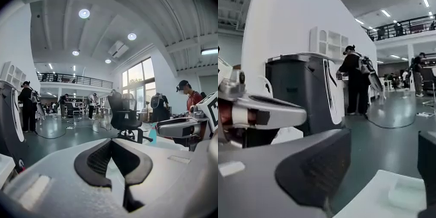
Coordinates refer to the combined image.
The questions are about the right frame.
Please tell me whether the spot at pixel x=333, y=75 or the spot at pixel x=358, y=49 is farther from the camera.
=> the spot at pixel x=358, y=49
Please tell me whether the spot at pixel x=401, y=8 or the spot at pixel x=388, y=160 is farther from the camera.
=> the spot at pixel x=401, y=8
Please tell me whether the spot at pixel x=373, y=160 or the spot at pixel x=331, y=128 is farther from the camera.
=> the spot at pixel x=331, y=128
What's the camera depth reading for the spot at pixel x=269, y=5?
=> 1.26 m
